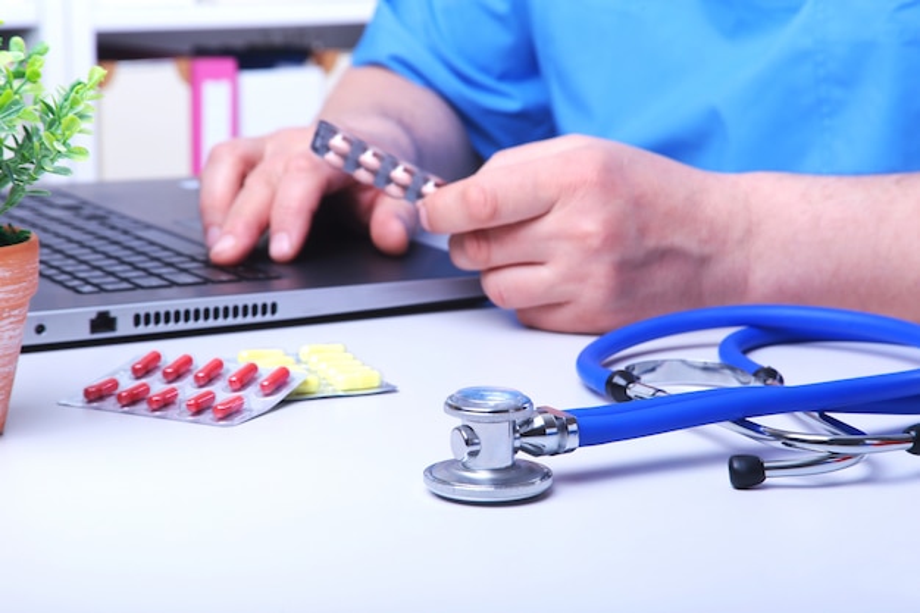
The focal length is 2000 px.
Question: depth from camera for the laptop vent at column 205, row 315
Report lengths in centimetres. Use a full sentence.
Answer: The distance from the camera to the laptop vent at column 205, row 315 is 92.1 centimetres.

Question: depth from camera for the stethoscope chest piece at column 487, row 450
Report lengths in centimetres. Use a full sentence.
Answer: The distance from the camera to the stethoscope chest piece at column 487, row 450 is 72.3 centimetres.

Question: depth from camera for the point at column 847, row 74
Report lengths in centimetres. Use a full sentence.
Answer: The distance from the camera to the point at column 847, row 74 is 109.2 centimetres.

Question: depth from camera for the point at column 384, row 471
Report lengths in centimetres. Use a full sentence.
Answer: The distance from the camera to the point at column 384, row 471 is 74.4 centimetres.

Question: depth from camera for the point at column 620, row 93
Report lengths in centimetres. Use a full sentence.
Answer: The distance from the camera to the point at column 620, row 93 is 121.9 centimetres.

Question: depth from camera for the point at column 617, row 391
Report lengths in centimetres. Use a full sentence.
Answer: The distance from the camera to the point at column 617, row 391 is 79.9 centimetres.

